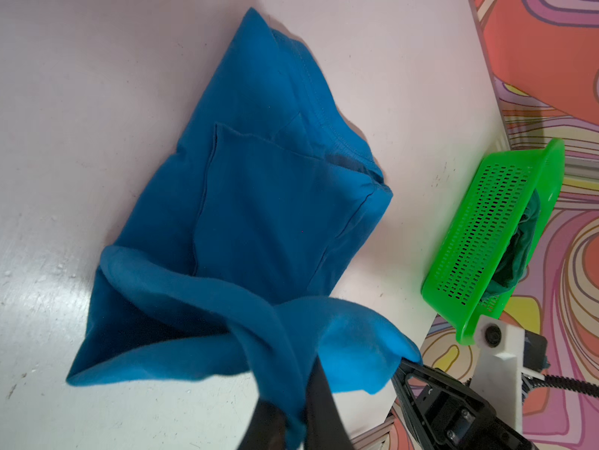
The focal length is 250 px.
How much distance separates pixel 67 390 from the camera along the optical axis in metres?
0.179

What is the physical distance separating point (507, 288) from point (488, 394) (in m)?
0.402

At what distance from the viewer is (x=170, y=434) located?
0.821 ft

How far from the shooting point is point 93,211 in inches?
6.04

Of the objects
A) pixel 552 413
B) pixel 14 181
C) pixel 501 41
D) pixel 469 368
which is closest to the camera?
pixel 14 181

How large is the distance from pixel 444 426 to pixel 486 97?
18.12 inches

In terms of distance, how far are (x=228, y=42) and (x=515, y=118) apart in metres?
0.636

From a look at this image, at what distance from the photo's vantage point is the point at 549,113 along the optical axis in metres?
0.491

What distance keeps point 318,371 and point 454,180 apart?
19.12 inches

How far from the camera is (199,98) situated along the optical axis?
0.551ft

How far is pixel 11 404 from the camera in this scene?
0.161 m

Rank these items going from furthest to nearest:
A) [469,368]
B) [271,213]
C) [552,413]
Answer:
1. [469,368]
2. [552,413]
3. [271,213]

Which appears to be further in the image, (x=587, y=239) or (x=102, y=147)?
(x=587, y=239)

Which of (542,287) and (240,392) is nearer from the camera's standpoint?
(240,392)

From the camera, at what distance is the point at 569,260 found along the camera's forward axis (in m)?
0.565

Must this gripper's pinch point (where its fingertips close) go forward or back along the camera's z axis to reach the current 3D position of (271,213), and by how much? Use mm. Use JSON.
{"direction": "forward", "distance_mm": 126}

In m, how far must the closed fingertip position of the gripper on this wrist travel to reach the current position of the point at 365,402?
0.554

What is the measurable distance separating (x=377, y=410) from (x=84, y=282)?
662 millimetres

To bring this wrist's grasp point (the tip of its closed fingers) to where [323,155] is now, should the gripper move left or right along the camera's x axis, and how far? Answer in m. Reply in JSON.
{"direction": "right", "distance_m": 0.026}

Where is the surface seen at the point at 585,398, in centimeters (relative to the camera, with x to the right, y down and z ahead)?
(54.5, 31.0, 50.0)

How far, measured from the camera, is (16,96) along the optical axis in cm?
12.0

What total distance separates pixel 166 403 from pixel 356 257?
259mm

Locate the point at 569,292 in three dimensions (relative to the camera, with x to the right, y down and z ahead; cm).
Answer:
(57.4, 13.3, 55.2)

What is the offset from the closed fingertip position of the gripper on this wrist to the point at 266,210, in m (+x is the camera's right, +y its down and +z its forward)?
(-0.025, -0.061, 0.121)

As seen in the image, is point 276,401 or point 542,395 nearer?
point 276,401

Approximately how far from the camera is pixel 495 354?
9.50 inches

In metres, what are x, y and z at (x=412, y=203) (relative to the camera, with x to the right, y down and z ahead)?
(0.175, -0.031, 0.395)
